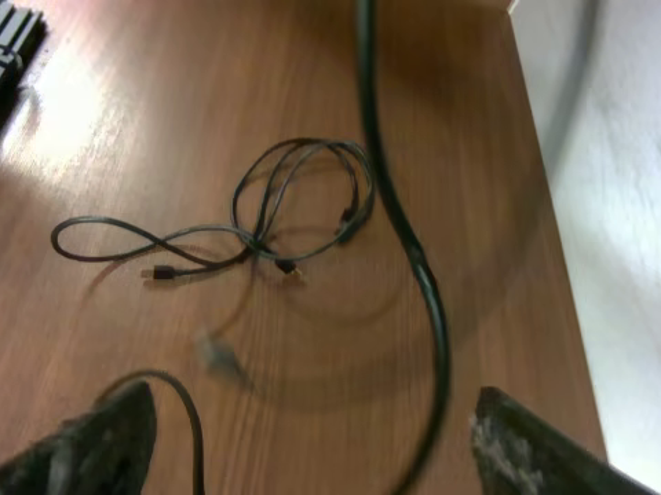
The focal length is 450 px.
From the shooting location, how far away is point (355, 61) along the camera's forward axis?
0.70 m

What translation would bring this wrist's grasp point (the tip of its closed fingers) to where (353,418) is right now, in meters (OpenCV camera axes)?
(0.025, 0.138, 0.355)

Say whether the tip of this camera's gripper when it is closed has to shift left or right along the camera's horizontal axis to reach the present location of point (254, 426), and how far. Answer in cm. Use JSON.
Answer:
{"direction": "left", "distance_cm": 7.0}

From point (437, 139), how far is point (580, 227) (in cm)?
23.3

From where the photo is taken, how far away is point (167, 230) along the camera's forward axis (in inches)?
19.37

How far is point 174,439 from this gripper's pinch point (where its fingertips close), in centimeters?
36.2

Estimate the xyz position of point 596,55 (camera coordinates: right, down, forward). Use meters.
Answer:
(0.379, -0.274, 0.641)

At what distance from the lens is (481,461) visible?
91 millimetres

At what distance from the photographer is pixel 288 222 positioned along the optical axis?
538mm

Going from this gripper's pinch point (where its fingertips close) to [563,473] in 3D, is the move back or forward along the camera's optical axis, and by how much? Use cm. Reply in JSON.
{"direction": "back", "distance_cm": 3.2}

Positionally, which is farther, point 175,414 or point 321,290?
point 321,290

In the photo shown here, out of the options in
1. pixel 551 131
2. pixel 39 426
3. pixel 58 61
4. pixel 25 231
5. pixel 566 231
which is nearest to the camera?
pixel 39 426

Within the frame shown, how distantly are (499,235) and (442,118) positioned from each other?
0.690 ft

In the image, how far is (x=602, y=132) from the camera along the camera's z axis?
603 mm

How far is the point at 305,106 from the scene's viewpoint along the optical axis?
635 mm

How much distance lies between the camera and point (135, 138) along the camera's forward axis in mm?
537

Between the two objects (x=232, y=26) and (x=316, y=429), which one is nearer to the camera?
(x=316, y=429)

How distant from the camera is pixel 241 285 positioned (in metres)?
0.48

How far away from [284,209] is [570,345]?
393 millimetres

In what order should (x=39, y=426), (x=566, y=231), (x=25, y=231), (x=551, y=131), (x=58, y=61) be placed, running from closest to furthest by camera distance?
(x=39, y=426) < (x=25, y=231) < (x=58, y=61) < (x=566, y=231) < (x=551, y=131)

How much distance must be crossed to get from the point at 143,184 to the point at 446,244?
0.38m

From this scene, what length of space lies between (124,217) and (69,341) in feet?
0.47

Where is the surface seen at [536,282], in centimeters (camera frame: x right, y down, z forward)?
(27.0, 4.6, 59.5)

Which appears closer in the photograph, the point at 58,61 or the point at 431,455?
the point at 431,455

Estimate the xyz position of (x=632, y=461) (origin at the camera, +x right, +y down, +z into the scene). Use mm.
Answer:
(320, 227, 479)

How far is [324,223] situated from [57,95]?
36.5cm

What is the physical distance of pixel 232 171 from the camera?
55.1 centimetres
